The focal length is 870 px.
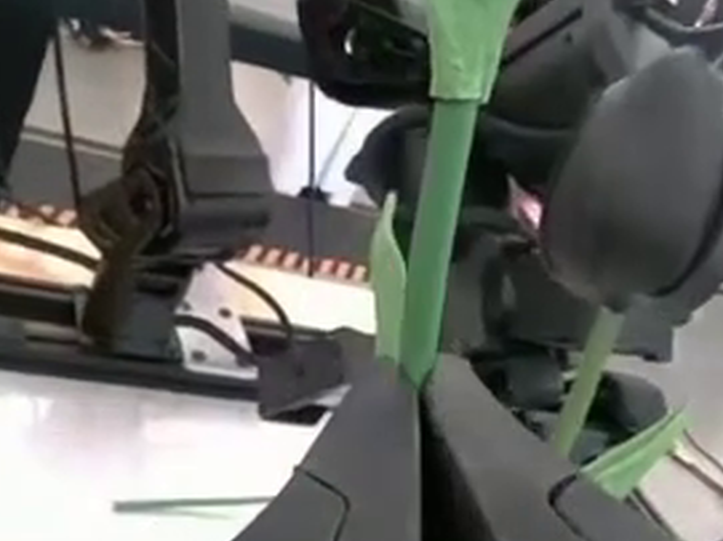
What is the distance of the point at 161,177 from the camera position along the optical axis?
1.555 feet

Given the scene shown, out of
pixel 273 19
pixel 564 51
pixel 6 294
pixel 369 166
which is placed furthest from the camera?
pixel 273 19

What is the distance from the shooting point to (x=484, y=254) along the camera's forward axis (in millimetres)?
345

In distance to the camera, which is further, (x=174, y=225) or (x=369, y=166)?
(x=174, y=225)

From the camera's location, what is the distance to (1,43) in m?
0.786

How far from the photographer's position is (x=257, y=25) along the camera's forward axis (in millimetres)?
859

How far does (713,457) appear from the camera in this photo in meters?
2.712

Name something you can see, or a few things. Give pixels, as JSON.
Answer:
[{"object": "thin green flower stem", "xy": [430, 305]}]

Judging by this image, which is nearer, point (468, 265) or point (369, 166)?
point (468, 265)

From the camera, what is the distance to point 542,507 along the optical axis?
6.9cm

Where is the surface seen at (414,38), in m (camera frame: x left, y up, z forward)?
(-0.022, 0.099, 0.368)

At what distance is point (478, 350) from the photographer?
0.334 m

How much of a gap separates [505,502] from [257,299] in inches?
24.54

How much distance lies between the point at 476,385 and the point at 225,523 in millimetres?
412

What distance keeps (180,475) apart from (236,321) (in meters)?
0.163

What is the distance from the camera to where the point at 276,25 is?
0.870 meters

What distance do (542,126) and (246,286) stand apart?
1.281 ft

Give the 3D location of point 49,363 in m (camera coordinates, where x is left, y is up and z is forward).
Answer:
(0.189, -0.056, 0.516)
